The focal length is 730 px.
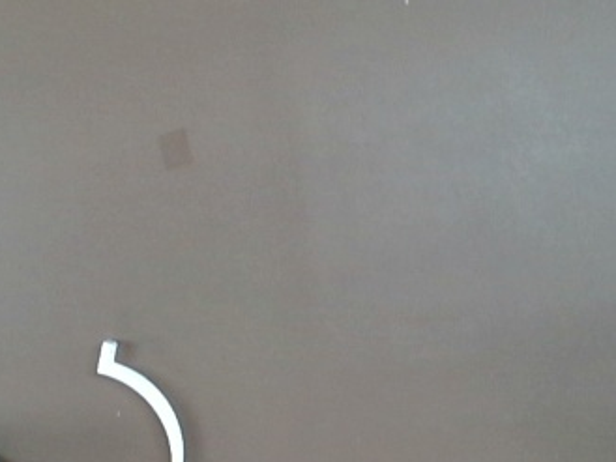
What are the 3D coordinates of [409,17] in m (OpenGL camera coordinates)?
(0.077, 0.166, -0.613)

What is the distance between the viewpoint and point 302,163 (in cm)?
60.2

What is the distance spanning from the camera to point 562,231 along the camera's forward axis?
0.612m

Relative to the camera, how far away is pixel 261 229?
59.7 cm

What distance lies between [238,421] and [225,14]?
13.05 inches

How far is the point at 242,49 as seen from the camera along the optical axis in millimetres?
603

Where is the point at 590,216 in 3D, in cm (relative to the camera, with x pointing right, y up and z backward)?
(22.0, 0.9, -61.4)

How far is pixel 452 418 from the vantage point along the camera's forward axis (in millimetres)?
598

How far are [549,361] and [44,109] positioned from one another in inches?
18.09

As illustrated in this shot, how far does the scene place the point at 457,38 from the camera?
61.4cm

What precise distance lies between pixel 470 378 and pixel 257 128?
0.874 ft

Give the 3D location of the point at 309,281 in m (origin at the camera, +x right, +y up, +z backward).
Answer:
(0.000, -0.042, -0.597)

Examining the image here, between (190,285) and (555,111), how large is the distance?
0.319m

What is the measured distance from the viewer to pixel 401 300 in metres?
0.601

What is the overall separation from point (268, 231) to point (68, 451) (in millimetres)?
251

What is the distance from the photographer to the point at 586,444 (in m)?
0.604

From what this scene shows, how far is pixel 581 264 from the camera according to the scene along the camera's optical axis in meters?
0.611

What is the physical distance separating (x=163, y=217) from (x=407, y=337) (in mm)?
221

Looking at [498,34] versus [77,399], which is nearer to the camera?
[77,399]

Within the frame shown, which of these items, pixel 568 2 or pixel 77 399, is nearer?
pixel 77 399
